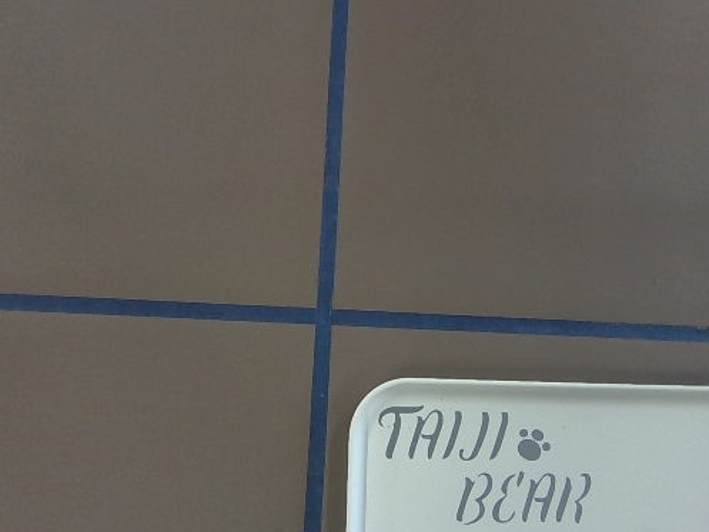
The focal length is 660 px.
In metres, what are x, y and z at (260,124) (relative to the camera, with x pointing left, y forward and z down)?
(0.058, 0.418, -0.087)

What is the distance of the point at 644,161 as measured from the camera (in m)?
0.418

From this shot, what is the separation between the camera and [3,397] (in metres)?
0.394

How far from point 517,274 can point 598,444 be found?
4.49 inches

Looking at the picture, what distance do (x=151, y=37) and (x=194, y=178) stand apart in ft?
0.308

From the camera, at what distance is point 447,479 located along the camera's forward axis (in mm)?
388

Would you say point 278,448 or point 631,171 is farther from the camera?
point 631,171

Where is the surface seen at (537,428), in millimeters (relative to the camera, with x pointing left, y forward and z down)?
(-110, 393, 98)

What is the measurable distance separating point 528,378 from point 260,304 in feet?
0.555

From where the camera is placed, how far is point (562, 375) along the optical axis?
1.309 ft

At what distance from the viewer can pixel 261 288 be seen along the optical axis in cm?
40.4

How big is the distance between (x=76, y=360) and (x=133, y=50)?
19.2 centimetres

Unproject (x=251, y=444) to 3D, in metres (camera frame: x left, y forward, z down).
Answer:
(0.060, 0.391, 0.105)

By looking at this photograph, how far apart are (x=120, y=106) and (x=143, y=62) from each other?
1.23 inches

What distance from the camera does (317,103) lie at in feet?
1.379

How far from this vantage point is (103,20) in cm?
42.6

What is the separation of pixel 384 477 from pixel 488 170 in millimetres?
199

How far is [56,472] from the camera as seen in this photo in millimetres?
388

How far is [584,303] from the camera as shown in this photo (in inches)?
15.97

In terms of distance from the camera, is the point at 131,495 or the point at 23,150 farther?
the point at 23,150
